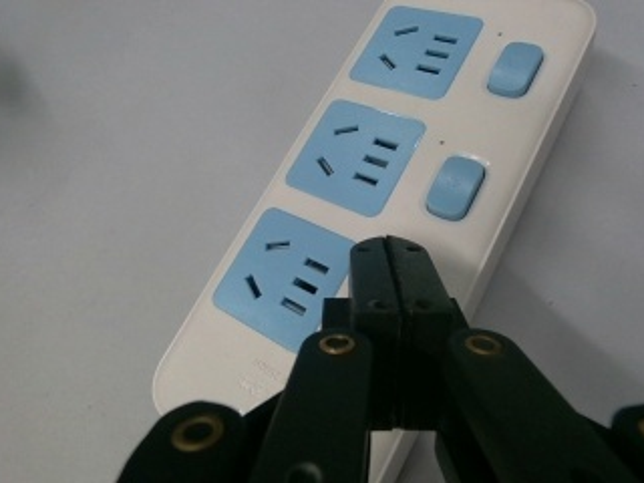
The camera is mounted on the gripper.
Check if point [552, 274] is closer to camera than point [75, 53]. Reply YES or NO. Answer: YES
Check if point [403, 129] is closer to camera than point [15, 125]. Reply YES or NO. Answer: YES
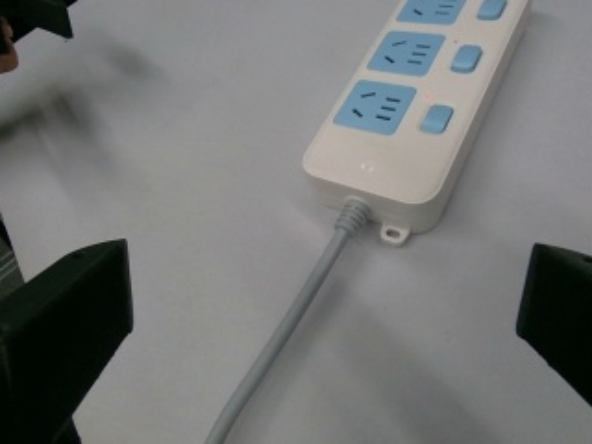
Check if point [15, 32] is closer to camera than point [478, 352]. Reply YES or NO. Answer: NO
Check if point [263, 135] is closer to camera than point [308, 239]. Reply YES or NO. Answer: NO
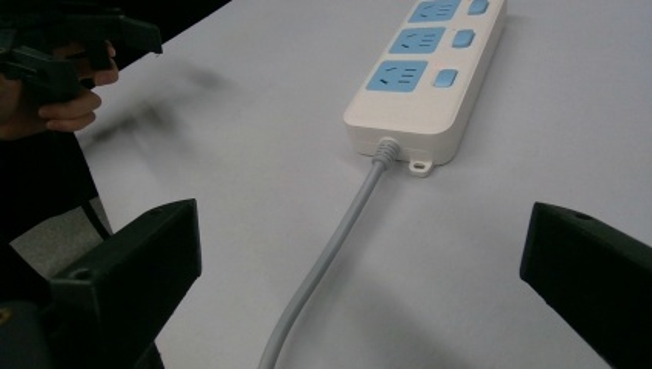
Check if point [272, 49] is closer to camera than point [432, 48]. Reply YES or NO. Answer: NO
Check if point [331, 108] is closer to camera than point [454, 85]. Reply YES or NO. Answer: NO
